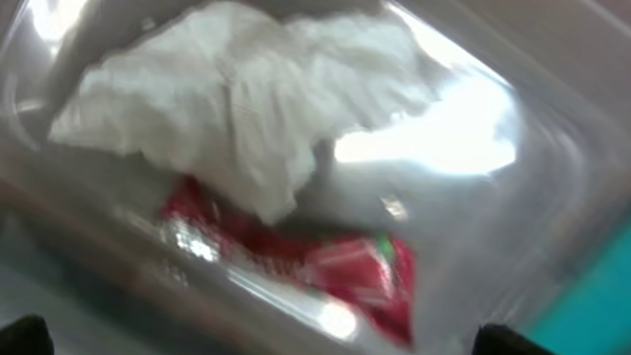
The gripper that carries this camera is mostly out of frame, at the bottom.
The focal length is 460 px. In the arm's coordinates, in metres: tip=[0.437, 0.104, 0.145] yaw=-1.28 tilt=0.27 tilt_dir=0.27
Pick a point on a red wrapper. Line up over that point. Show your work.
Red wrapper: at (304, 260)
Spot straight below the gripper: (259, 200)
Gap right in the image ≈ 0.020 m
Gap up in the image ≈ -0.026 m
Image right, in the arm's axes = (cos(yaw), sin(yaw)) = (cos(-1.28), sin(-1.28)) = (0.287, -0.958)
Image up, in the arm's axes = (-sin(yaw), cos(yaw)) = (0.958, 0.287)
Move = gap right · image right + gap up · image up = 0.020 · (0.287, -0.958) + (-0.026) · (0.958, 0.287) = (-0.019, -0.027) m
New position = tip + move = (0.437, 0.104) + (-0.019, -0.027) = (0.418, 0.077) m
Distance to move = √((-0.019)² + (-0.027)²) = 0.033 m
Lined up already (within 0.02 m)? 0.033 ≥ 0.02, so no
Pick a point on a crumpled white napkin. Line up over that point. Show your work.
Crumpled white napkin: at (232, 100)
Spot straight below the gripper: (259, 200)
Gap right in the image ≈ -0.012 m
Gap up in the image ≈ 0.046 m
Image right, in the arm's axes = (cos(yaw), sin(yaw)) = (cos(-1.28), sin(-1.28)) = (0.287, -0.958)
Image up, in the arm's axes = (-sin(yaw), cos(yaw)) = (0.958, 0.287)
Move = gap right · image right + gap up · image up = -0.012 · (0.287, -0.958) + 0.046 · (0.958, 0.287) = (0.041, 0.025) m
New position = tip + move = (0.437, 0.104) + (0.041, 0.025) = (0.478, 0.129) m
Distance to move = √(0.041² + 0.025²) = 0.048 m
Lined up already (within 0.02 m)? 0.048 ≥ 0.02, so no
